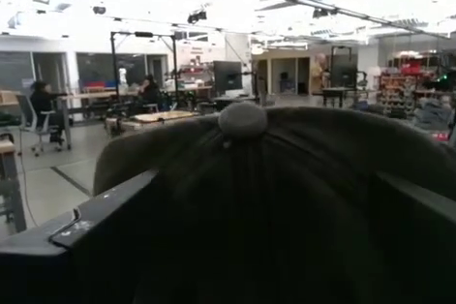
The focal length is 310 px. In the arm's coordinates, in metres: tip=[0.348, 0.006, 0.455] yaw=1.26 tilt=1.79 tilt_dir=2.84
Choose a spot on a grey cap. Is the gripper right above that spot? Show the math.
Grey cap: at (242, 118)
Going straight down, the gripper lands at: (274, 187)
Error right in the image ≈ -0.012 m
Error up in the image ≈ -0.004 m
Image right, in the arm's axes = (cos(yaw), sin(yaw)) = (cos(1.26), sin(1.26)) = (0.306, 0.952)
Image up, in the arm's axes = (-sin(yaw), cos(yaw)) = (-0.952, 0.306)
Move = error right × image right + error up × image up = -0.012 × (0.306, 0.952) + (-0.004) × (-0.952, 0.306) = (0.000, -0.013) m
Goal = tip + move = (0.348, 0.006) + (0.000, -0.013) = (0.348, -0.007) m
Distance to move = √(0.000² + (-0.013)²) = 0.013 m
Lined up (within 0.02 m)? 0.013 < 0.02, so yes
